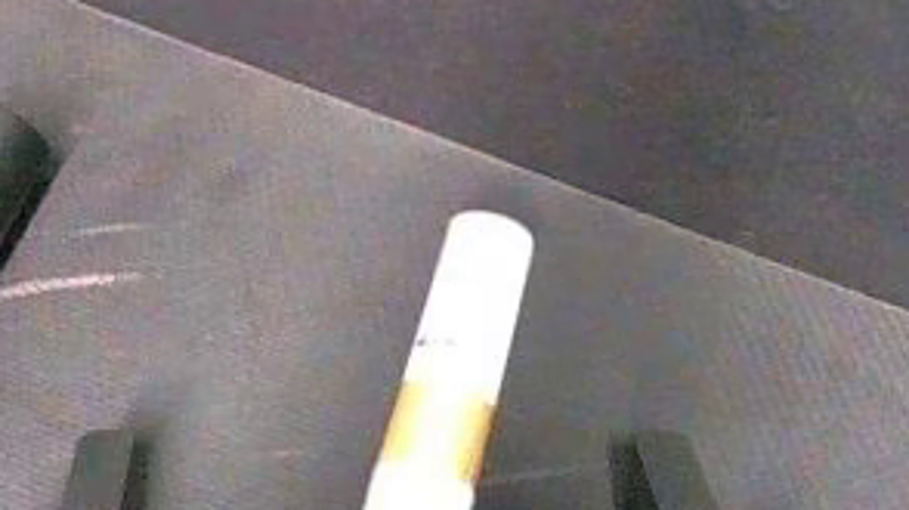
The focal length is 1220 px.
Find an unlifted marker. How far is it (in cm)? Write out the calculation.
Position in the image: (434, 378)
Endpoints: (379, 457), (477, 486)
Span in the image = √((477 − 379)² + (486 − 457)²) = 102 px
True span ≈ 1.5 cm
Distance = focal length × true span / span in the image = 1220 × 1.5 / 102 = 17.9 cm
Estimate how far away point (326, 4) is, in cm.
23.8
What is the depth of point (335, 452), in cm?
18.9
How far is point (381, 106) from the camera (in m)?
0.23
